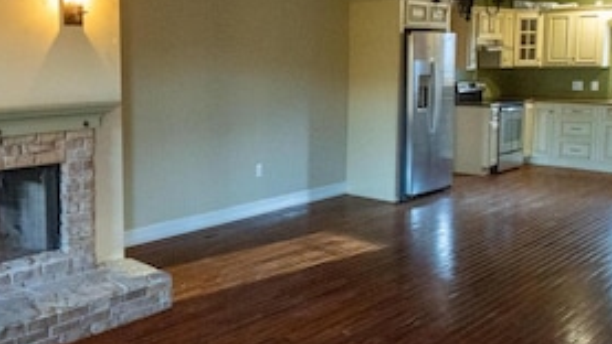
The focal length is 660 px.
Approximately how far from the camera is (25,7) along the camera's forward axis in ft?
11.8

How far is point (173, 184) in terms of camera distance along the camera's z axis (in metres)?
5.50

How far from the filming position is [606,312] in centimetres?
440

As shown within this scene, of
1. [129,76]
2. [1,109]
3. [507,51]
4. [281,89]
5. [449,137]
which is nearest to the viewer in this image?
[1,109]

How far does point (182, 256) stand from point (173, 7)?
2.02m

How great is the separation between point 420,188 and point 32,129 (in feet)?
15.5

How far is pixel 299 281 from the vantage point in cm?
463

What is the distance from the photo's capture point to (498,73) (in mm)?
10518

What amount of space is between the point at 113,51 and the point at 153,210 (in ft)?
5.44

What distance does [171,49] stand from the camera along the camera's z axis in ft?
17.4

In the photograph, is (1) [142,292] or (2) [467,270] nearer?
(1) [142,292]

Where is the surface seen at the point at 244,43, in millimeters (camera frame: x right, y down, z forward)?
(-580, -1180, 5973)

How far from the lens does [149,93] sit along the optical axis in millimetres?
5158

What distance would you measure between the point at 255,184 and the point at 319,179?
988 mm

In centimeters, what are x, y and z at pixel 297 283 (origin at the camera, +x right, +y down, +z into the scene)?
(-9, 75, 458)

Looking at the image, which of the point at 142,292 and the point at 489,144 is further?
the point at 489,144

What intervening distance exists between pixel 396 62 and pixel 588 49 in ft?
12.6

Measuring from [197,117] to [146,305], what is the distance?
213 centimetres

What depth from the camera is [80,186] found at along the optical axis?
156 inches

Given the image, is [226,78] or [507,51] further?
[507,51]

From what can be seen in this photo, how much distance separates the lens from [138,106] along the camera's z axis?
16.7 ft

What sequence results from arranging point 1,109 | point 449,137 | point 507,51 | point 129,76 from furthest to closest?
point 507,51 → point 449,137 → point 129,76 → point 1,109

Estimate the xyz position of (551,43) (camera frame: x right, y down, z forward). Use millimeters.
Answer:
(3268, -1801, 9790)
